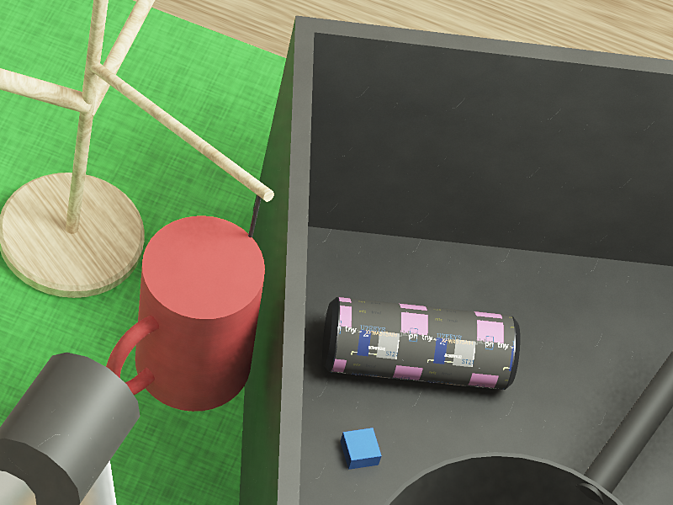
Okay, pixel x=342, y=374 versus the mug at x=195, y=314: which one's closer to the camera?
mug at x=195, y=314
is the camera less than 3 ft away from pixel x=654, y=311
No.
What distance is pixel x=177, y=407 from the camera at? Measure in feet. Digits only.
5.5
